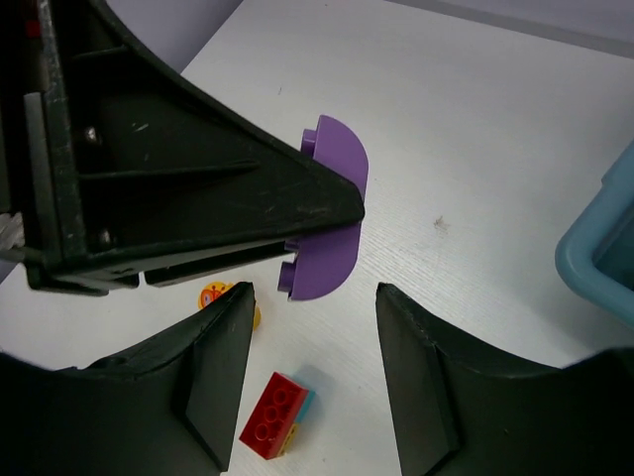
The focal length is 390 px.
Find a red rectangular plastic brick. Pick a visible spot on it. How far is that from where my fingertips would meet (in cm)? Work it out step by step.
Where the fingertips would meet: pixel (313, 291), depth ≈ 14.9 cm
Red rectangular plastic brick: pixel (271, 420), depth ≈ 32.9 cm
Ahead = object depth - fingertip depth = 32.9 - 14.9 = 18.0 cm
Right of the fingertips ≈ -3.5 cm
Down from the fingertips ≈ 13.6 cm
Distance = √(ahead² + right² + down²) = √(18.0² + (-3.5)² + 13.6²) = 22.8 cm
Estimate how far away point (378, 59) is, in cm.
50.4
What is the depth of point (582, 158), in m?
0.375
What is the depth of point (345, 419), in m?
0.350
